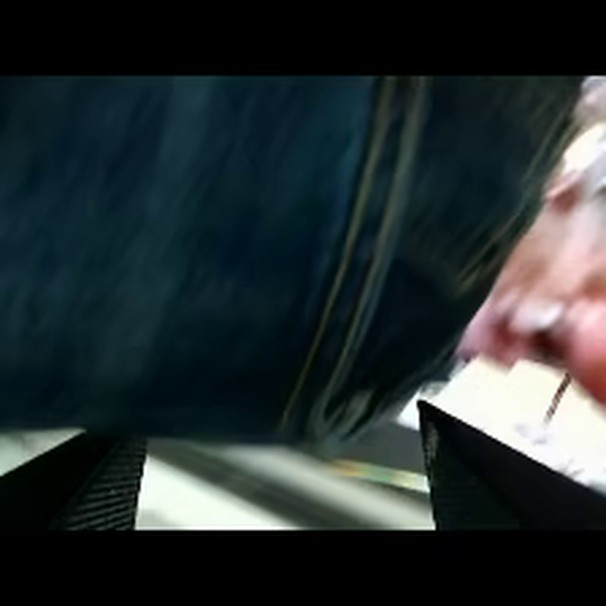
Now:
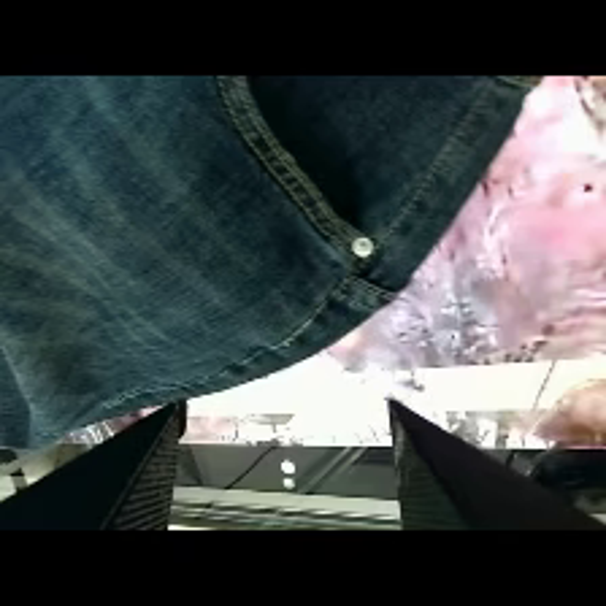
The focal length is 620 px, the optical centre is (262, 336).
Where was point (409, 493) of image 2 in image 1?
on the gripper
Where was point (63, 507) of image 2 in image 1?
on the gripper
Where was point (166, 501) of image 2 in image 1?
on the gripper
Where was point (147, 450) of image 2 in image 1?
on the gripper
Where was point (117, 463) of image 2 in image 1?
on the gripper
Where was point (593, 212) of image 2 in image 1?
out of view
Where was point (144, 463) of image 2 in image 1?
on the gripper
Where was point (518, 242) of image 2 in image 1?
out of view
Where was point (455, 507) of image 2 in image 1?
on the gripper
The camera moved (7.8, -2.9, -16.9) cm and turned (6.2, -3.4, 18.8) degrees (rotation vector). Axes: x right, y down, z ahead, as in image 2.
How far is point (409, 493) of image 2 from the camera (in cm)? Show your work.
In image 1: it moves with the camera, so can't triangulate
Estimated depth ≈ 14.8 cm
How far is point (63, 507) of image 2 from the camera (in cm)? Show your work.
In image 1: it moves with the camera, so can't triangulate
Estimated depth ≈ 10.6 cm
